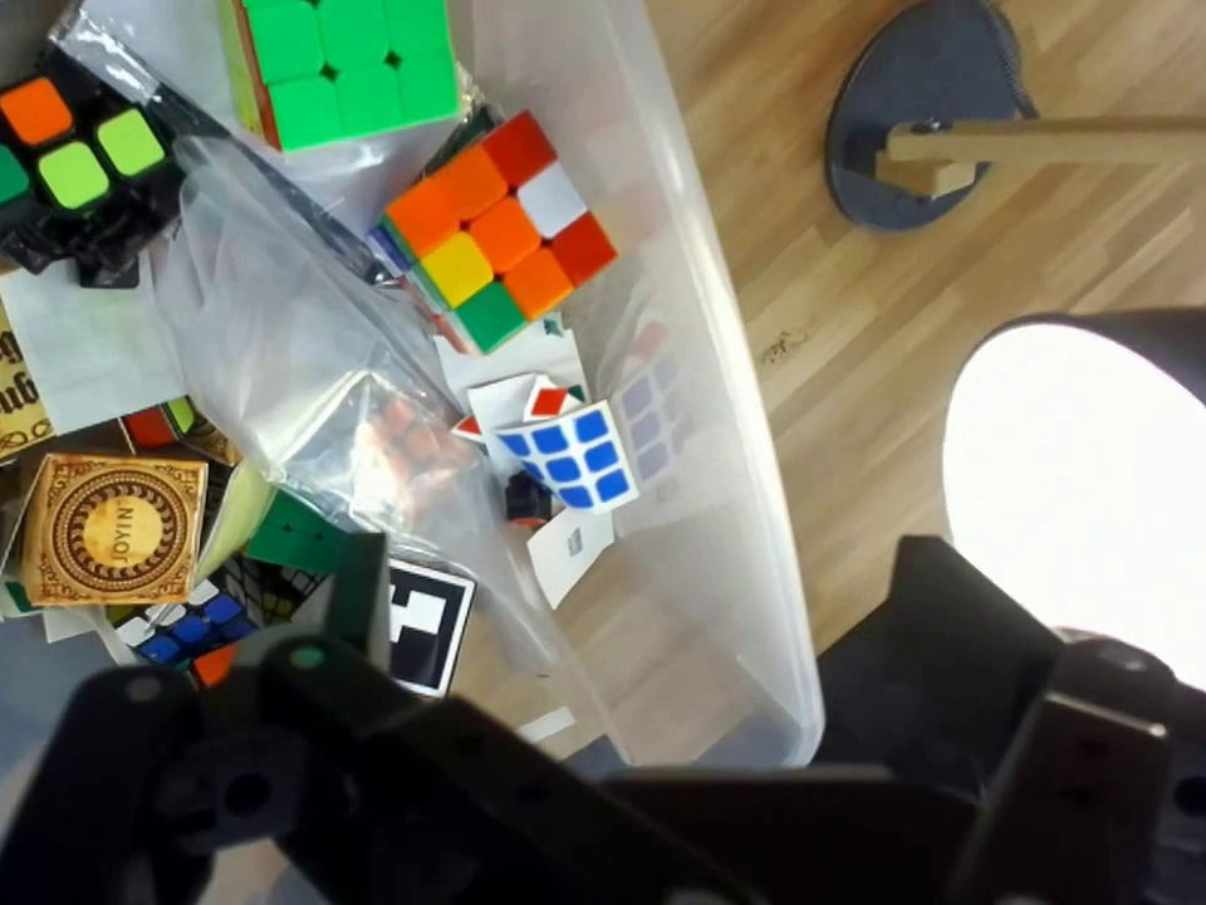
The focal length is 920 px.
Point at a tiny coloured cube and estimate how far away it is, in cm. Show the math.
Position in the image: (496, 236)
Endpoints: (445, 163), (548, 312)
Apparent size = sqrt((548 - 445)^2 + (312 - 163)^2) = 181 px
Real size: about 5.7 cm
Depth = focal length * real size / apparent size = 920 * 5.7 / 181 = 29.0 cm
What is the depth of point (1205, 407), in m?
0.206
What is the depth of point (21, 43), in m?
0.251
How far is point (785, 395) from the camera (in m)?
0.687
